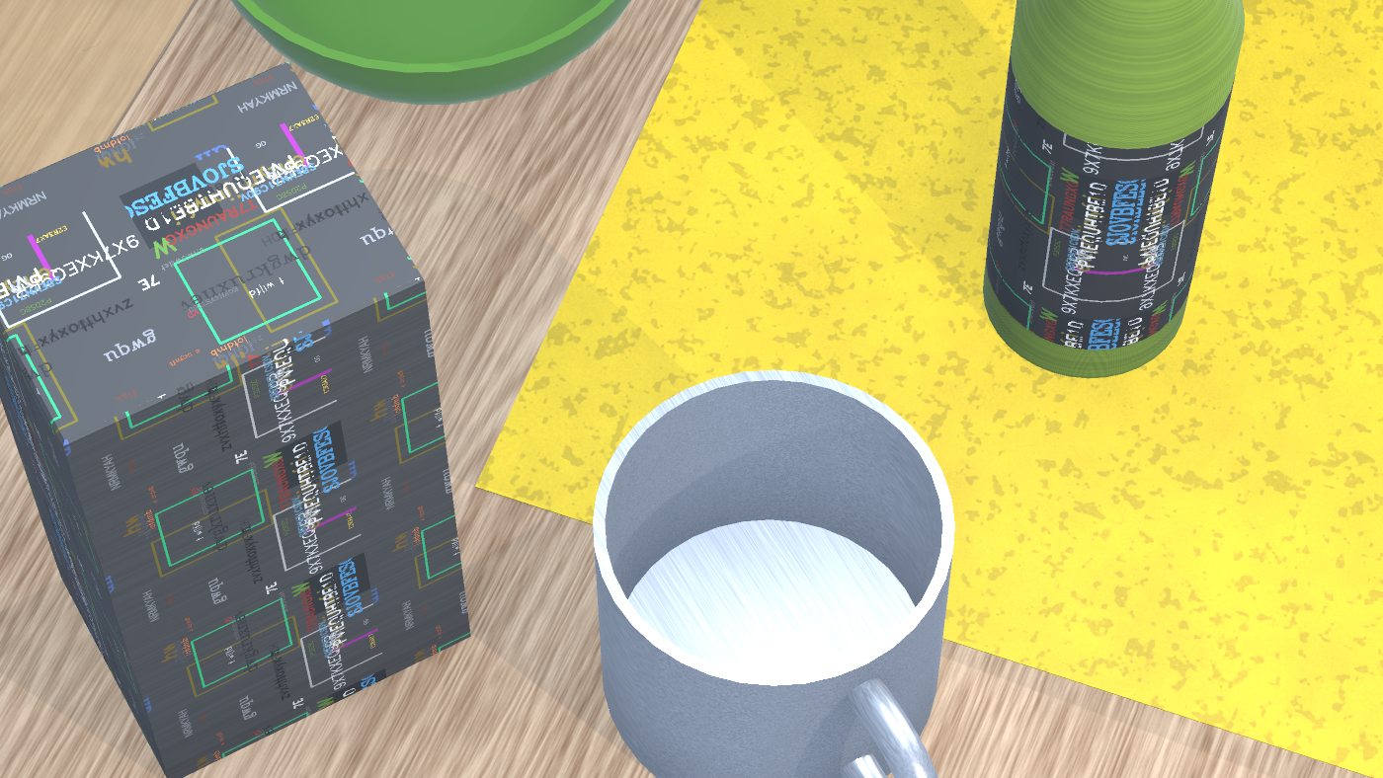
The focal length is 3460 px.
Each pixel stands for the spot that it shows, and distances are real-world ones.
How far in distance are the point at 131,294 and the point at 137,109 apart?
0.253 meters

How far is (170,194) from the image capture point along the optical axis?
0.787 metres

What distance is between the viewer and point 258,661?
87.3cm

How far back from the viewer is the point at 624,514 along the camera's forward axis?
0.885 meters

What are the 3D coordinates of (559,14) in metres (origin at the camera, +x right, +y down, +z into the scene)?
(-0.039, -0.111, 1.025)

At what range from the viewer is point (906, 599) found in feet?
3.027

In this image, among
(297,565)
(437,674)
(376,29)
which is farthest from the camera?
(376,29)

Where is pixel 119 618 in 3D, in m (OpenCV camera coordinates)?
(-0.136, 0.055, 0.822)

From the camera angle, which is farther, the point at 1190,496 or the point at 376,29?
the point at 376,29

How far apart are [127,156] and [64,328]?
4.8 centimetres

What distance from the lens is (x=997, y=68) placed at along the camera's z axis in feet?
3.347

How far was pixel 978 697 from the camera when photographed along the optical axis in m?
0.912

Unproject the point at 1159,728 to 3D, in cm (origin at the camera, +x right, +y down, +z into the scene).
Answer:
(12.3, 8.9, 90.7)

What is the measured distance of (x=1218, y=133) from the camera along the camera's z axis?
889mm

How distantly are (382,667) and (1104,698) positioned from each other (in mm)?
190

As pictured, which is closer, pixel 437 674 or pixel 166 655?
pixel 166 655

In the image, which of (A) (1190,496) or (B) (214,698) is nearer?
(B) (214,698)

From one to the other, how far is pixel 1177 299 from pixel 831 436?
11.8 cm

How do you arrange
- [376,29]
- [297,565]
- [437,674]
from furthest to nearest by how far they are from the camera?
1. [376,29]
2. [437,674]
3. [297,565]

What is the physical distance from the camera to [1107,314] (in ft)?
3.069

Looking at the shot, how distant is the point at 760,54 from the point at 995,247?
11.6 centimetres

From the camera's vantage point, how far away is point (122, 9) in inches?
77.08

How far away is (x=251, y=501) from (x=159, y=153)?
84 mm
